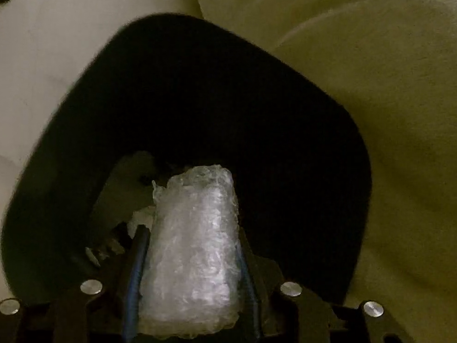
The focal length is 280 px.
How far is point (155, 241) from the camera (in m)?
0.097
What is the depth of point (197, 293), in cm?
8.3
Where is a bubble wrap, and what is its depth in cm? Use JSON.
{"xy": [190, 280], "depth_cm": 8.6}
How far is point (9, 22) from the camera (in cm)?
41.3
